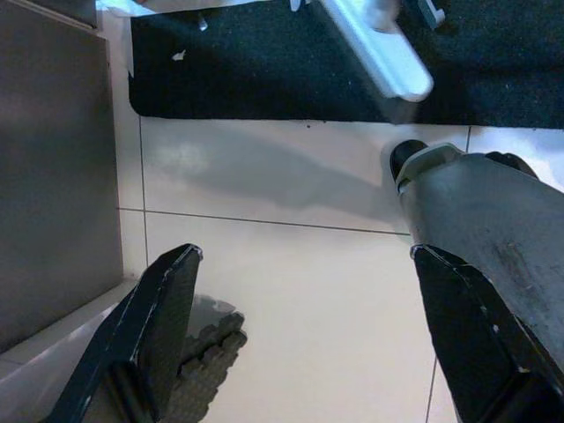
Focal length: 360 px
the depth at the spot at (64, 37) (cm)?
59.9 cm
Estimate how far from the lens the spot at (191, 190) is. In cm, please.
68.6 cm
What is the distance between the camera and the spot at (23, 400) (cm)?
51.0 cm
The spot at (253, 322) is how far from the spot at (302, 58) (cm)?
49.7 cm
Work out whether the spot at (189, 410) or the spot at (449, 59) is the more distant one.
The spot at (189, 410)
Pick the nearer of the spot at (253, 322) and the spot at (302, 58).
The spot at (302, 58)
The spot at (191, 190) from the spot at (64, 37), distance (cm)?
32.8 cm
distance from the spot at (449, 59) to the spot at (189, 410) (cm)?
75.5 cm
